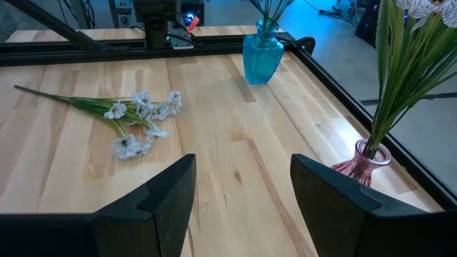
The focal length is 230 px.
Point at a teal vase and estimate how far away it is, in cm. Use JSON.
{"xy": [262, 47], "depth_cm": 46.3}
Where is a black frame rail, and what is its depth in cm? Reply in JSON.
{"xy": [83, 50], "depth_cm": 53.1}
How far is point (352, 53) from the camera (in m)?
2.67
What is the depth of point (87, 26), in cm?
138.9
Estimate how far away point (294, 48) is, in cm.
64.5
